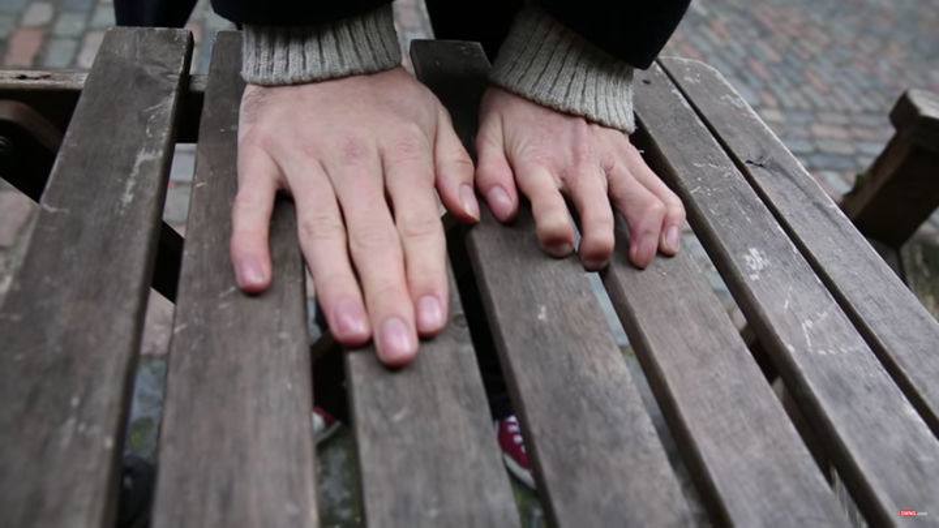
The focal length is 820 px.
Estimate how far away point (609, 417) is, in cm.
39.0
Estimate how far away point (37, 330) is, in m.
0.374
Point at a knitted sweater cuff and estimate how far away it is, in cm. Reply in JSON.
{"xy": [564, 72], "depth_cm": 52.6}
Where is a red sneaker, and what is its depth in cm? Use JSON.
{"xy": [514, 450], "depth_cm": 77.6}
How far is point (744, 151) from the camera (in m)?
0.581
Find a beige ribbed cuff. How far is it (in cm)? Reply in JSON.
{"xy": [321, 50], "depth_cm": 48.9}
